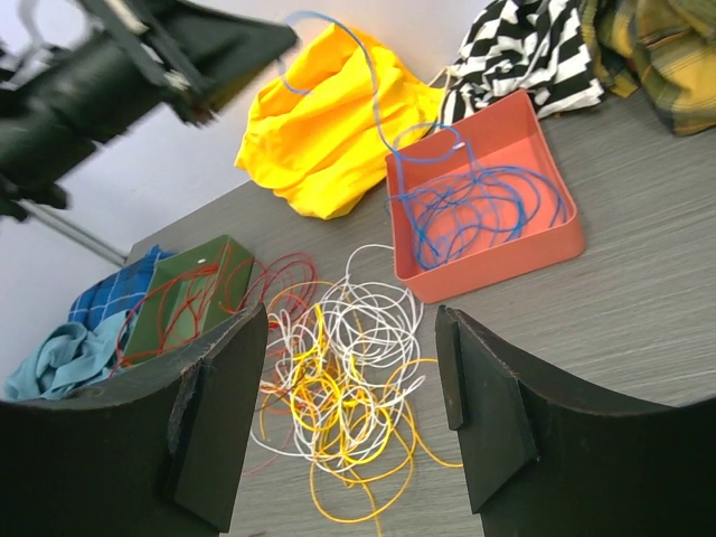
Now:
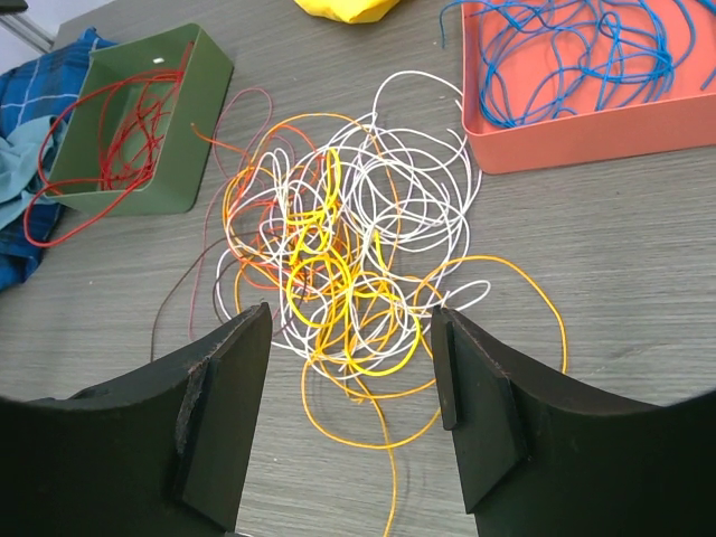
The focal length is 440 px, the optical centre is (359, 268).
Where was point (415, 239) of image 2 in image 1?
[385, 358]
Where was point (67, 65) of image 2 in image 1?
[138, 273]
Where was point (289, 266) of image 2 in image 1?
[296, 392]
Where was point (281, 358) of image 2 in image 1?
[296, 466]
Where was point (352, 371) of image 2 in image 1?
[347, 464]
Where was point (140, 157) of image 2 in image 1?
[188, 330]
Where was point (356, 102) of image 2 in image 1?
[337, 269]
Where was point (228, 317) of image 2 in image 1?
[256, 441]
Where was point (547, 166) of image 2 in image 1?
[463, 292]
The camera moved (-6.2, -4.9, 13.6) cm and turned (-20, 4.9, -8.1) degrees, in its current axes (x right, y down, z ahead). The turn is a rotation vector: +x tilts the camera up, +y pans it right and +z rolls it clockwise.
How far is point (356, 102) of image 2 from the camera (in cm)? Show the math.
Same point in image 1: (337, 269)
Lens distortion: small
Without the rotation = (337, 269) rotated by (20, -4.9, 8.1) degrees = (308, 102)
Parallax in x = 308 - 356 = -48 px
Pixels from centre = 308 - 359 = -51 px
Depth = (focal length * move right - pixels from centre * move ahead) / parallax = (440 * (-6.2) - (-51) * 13.6) / (-48) = (-2728 - (-693.6)) / (-48) = -2034.4 / (-48) = 42.4 cm
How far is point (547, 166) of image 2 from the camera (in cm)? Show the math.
Same point in image 1: (463, 292)
Lens distortion: small
Without the rotation = (463, 292) rotated by (20, -4.9, 8.1) degrees = (433, 148)
Parallax in x = 433 - 547 = -114 px
Pixels from centre = 433 - 359 = 74 px
Depth = (focal length * move right - pixels from centre * move ahead) / parallax = (440 * (-6.2) - 74 * 13.6) / (-114) = (-2728 - 1006.4) / (-114) = -3734.4 / (-114) = 32.8 cm
